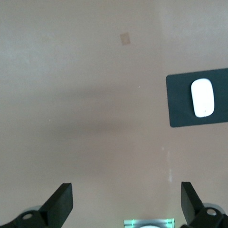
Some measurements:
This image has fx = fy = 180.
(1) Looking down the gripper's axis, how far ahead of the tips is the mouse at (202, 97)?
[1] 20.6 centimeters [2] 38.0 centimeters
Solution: [2]
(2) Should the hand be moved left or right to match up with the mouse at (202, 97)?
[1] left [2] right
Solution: [2]
